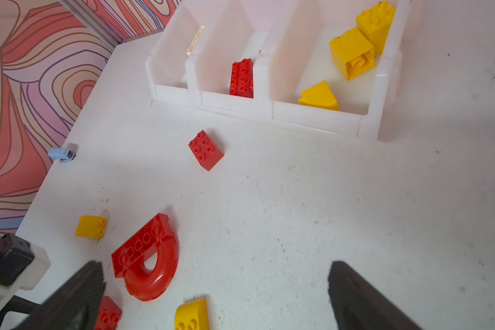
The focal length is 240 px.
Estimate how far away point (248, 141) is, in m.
0.34
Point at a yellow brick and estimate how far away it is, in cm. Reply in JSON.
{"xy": [191, 325], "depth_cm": 25.1}
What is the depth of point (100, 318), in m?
0.31
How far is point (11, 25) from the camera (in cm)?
61.4
